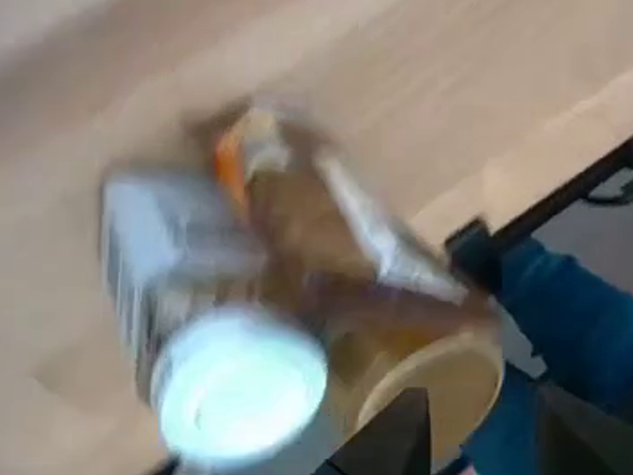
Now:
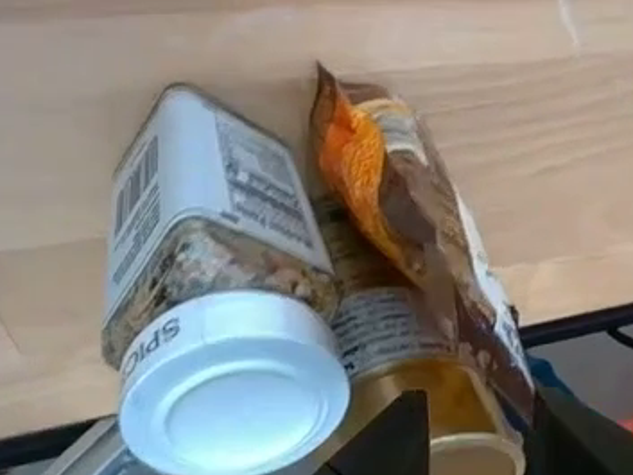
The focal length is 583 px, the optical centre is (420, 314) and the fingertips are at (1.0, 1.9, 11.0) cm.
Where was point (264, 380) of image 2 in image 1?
[251, 372]
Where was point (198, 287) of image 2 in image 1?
[179, 324]
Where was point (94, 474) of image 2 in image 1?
out of view
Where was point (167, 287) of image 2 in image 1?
[160, 334]
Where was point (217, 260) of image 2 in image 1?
[183, 302]
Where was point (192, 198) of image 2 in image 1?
[149, 263]
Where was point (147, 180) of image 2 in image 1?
[117, 260]
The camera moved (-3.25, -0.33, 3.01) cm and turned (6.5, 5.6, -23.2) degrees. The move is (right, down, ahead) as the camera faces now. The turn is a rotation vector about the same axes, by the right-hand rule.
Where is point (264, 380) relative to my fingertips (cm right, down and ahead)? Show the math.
In image 1: (251, 372)
Lens distortion: small
Without the rotation = (251, 372) rotated by (-6.5, -5.6, 23.2) degrees = (163, 354)
Disparity in x = 163 - 264 = -101 px
Pixels from centre = 163 - 420 = -257 px
Depth = (focal length * move right - pixels from centre * move ahead) / disparity = (583 * (-3.25) - (-257) * 3.01) / (-101) = (-1894.75 - (-773.57)) / (-101) = -1121.18 / (-101) = 11.1 cm
Right of the camera = (x - centre x) * depth / focal length = (264 - 420) * 11.1 / 583 = -3.0 cm
Down from the camera = (y - centre y) * depth / focal length = (380 - 314) * 11.1 / 583 = 1.3 cm
From the fingertips = (right, down, depth) - fingertips = (-3.0, 1.3, 11.1) - (1.0, 1.9, 11.0) = (-4.0, -0.6, 0.1) cm
Between the fingers? maybe
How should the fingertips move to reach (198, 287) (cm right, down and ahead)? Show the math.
In image 1: (179, 324)
Lens distortion: small
Without the rotation = (179, 324) rotated by (-6.5, -5.6, 23.2) degrees = (114, 278)
Disparity in x = 114 - 198 = -84 px
Pixels from centre = 114 - 420 = -306 px
Depth = (focal length * move right - pixels from centre * move ahead) / disparity = (583 * (-3.25) - (-306) * 3.01) / (-84) = (-1894.75 - (-921.06)) / (-84) = -973.69 / (-84) = 11.6 cm
Right of the camera = (x - centre x) * depth / focal length = (198 - 420) * 11.6 / 583 = -4.4 cm
Down from the camera = (y - centre y) * depth / focal length = (287 - 314) * 11.6 / 583 = -0.5 cm
From the fingertips = (right, down, depth) - fingertips = (-4.4, -0.5, 11.6) - (1.0, 1.9, 11.0) = (-5.4, -2.4, 0.6) cm
Between the fingers? no
